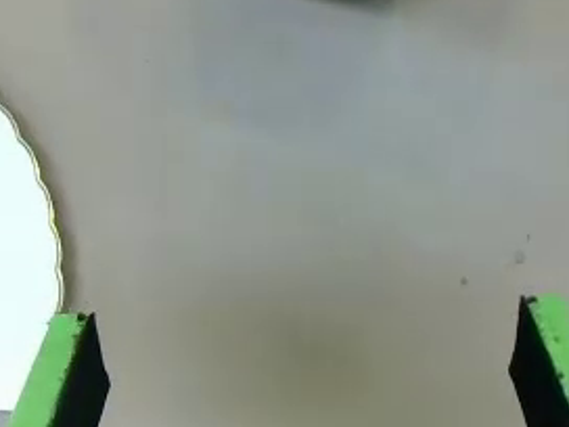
How far from the camera would you say pixel (157, 266) is? Answer in a sentence.
Pixel (157, 266) appears at a camera distance of 31.8 centimetres.
How far from the camera would you say pixel (373, 158) is? Answer in a sentence.
Pixel (373, 158) appears at a camera distance of 31.6 centimetres.
How far from the camera would you say pixel (377, 390) is? Answer in a sentence.
Pixel (377, 390) appears at a camera distance of 31.9 centimetres.
How far from the camera would you say pixel (19, 373) is? Answer in a sentence.
Pixel (19, 373) appears at a camera distance of 30.6 centimetres.
